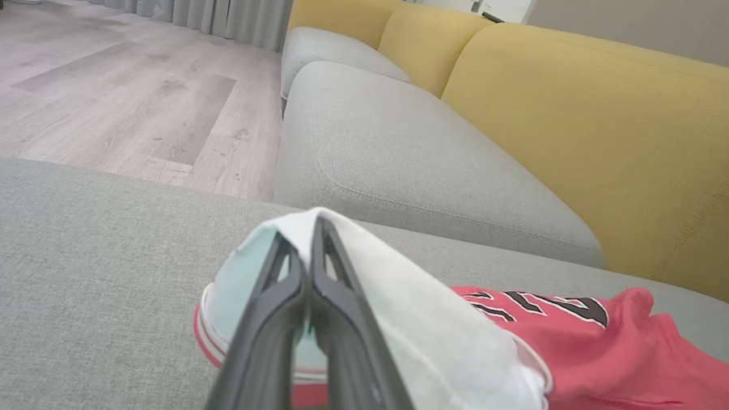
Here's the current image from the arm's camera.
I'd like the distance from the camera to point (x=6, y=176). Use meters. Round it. 0.30 meters.
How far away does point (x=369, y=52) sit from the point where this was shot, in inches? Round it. 84 inches, roughly.
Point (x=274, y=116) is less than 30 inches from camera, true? no
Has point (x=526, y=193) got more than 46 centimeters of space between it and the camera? yes
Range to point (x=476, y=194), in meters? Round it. Close to 0.69 meters.
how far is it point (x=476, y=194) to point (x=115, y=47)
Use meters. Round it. About 2.25 meters apart.
